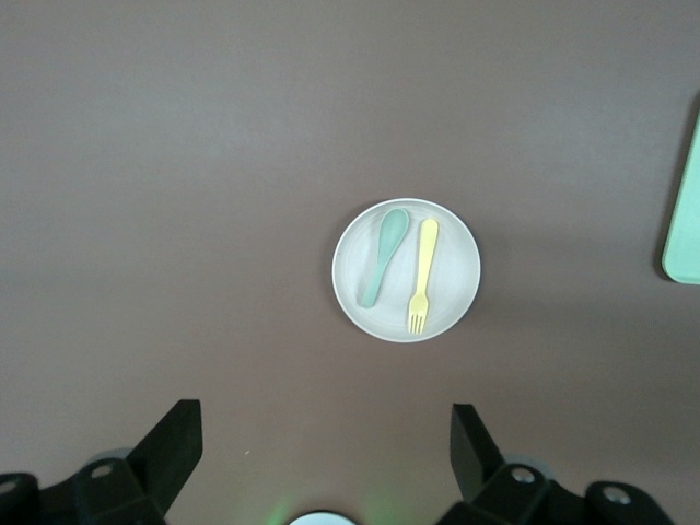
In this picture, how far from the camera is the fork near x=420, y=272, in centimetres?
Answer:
Maybe 58.7 cm.
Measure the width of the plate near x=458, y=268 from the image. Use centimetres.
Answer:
It's about 20.3 cm across.
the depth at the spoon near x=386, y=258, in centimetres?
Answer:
Looks like 58.3 cm.
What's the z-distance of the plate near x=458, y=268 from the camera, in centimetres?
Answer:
Looks like 58.8 cm.
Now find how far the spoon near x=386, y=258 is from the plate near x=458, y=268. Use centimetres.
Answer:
About 10.2 cm apart.
